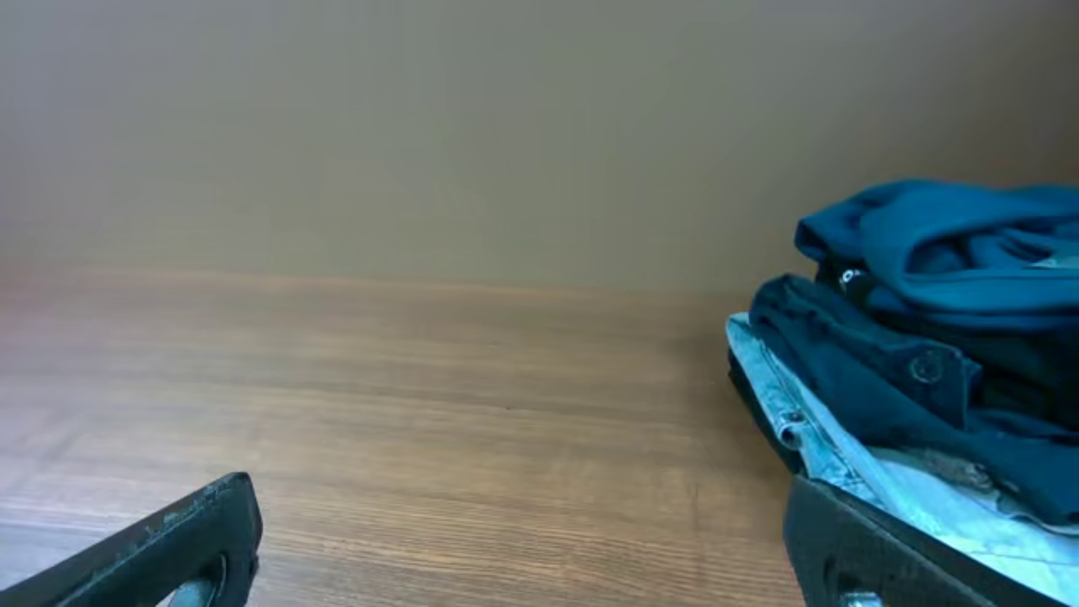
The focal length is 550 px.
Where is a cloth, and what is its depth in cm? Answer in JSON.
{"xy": [894, 380], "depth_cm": 29.6}
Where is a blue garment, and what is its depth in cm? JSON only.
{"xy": [968, 250], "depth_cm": 32.1}
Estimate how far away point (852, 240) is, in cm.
36.9
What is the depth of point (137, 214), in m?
0.661
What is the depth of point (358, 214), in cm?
62.7
